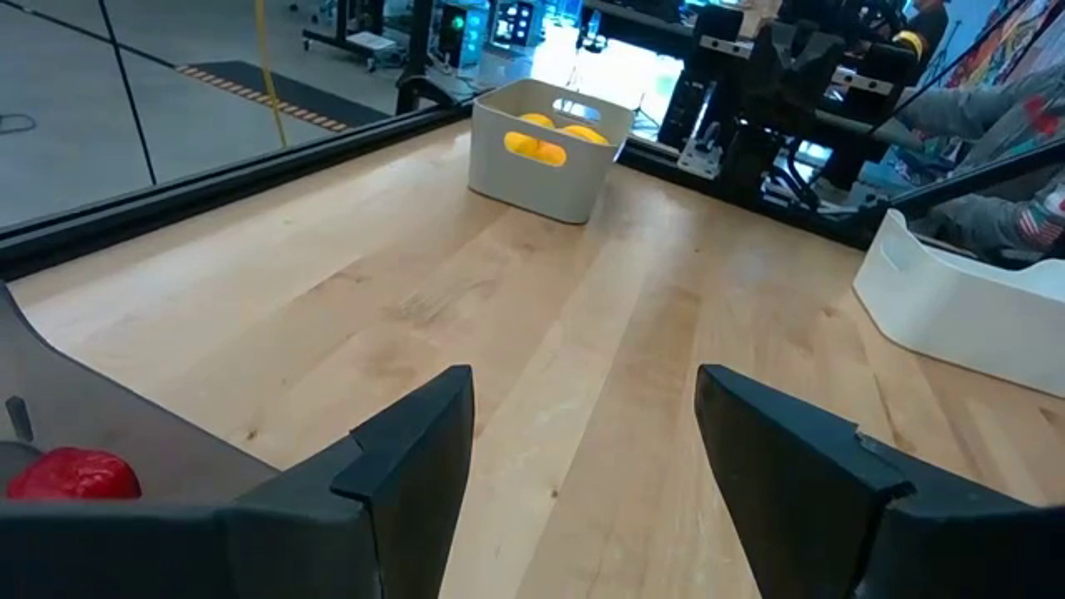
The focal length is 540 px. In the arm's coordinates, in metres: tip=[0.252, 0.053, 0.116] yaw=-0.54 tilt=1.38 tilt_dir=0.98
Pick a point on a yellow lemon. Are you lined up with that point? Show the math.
Yellow lemon: pixel (523, 143)
Where the gripper would land, going straight down: below the picture
Gap right in the picture ~ -0.010 m
Gap up in the picture ~ 0.408 m
Picture right, in the arm's axes = (cos(yaw), sin(yaw)) = (cos(-0.54), sin(-0.54)) = (0.858, -0.514)
Picture up, in the arm's axes = (-sin(yaw), cos(yaw)) = (0.514, 0.858)
Move = gap right * picture right + gap up * picture up = -0.010 * (0.858, -0.514) + 0.408 * (0.514, 0.858) = (0.201, 0.355) m
New position = tip + move = (0.252, 0.053) + (0.201, 0.355) = (0.453, 0.408) m
Length of the move = sqrt(0.201**2 + 0.355**2) = 0.408 m
Lined up (within 0.02 m)? 0.408 >= 0.02, so no
